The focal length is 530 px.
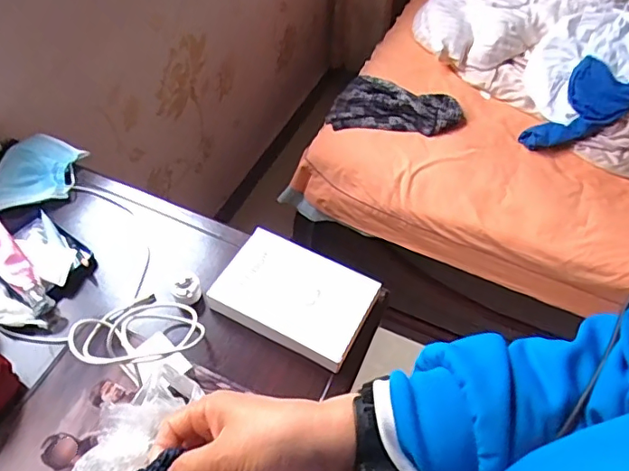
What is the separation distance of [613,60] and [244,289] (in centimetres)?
102.0

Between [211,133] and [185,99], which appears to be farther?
[211,133]

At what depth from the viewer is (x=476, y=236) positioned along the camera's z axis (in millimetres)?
1097

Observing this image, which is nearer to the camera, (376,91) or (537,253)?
(537,253)

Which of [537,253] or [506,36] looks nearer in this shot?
[537,253]

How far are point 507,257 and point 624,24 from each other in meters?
0.594

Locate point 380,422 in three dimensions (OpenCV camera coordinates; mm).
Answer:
(39, 112, 315)

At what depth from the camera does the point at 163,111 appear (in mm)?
1114

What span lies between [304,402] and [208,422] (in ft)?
0.216

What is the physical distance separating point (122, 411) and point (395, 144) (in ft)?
2.974

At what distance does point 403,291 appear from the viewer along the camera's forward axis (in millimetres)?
1346

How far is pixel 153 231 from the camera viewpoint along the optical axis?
0.686m

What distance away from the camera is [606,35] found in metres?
1.178

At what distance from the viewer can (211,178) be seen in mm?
1428

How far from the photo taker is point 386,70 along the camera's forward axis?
4.409 ft

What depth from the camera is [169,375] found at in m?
0.404

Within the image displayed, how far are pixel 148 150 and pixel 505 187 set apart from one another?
758mm

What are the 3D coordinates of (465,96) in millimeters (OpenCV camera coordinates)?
(367, -336, 1277)

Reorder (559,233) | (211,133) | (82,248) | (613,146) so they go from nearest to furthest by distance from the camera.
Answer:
(82,248), (559,233), (613,146), (211,133)

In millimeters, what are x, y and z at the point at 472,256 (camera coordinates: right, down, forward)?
(341, 46, 1140)

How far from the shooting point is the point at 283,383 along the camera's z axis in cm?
58.3

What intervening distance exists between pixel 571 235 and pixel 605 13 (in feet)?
1.851

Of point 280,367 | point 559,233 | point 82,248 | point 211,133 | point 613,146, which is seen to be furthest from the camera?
point 211,133
